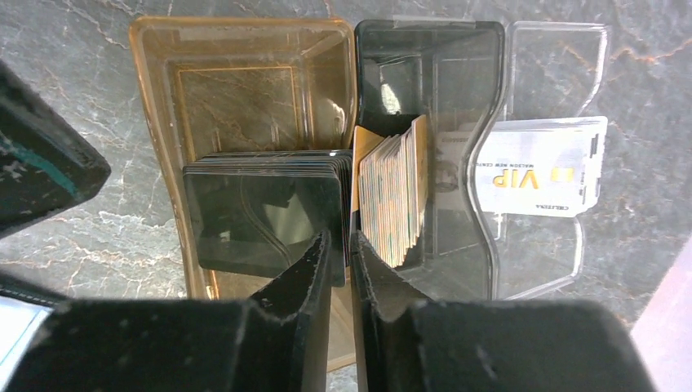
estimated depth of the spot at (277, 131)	20.3 cm
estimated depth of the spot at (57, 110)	16.3 cm
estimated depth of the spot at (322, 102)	21.0 cm
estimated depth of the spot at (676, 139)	36.1 cm
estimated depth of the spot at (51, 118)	6.2 cm
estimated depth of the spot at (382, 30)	14.8 cm
